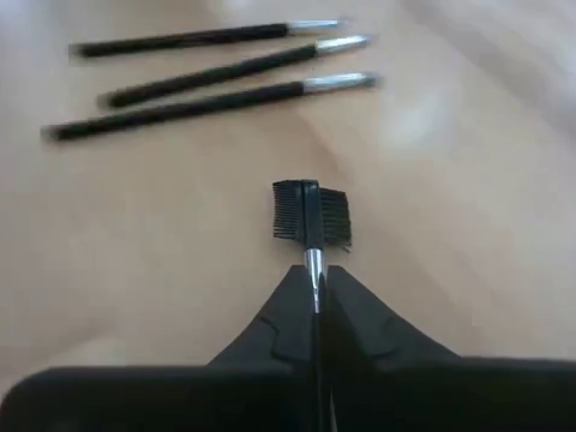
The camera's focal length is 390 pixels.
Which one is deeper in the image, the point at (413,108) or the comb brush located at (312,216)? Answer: point at (413,108)
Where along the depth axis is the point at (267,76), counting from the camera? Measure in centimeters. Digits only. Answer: 18.1
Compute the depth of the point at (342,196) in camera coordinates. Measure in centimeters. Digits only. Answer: 13.3
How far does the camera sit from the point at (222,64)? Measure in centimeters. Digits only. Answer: 18.4
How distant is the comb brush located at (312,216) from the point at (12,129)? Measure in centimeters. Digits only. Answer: 11.7
